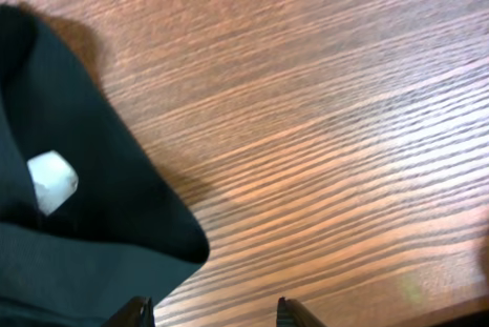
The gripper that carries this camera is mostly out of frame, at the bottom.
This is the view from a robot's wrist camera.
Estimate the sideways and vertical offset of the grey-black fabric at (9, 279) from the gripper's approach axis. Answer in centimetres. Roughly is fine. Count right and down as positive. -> (-11, 5)
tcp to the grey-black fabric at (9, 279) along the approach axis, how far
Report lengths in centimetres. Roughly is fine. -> 7
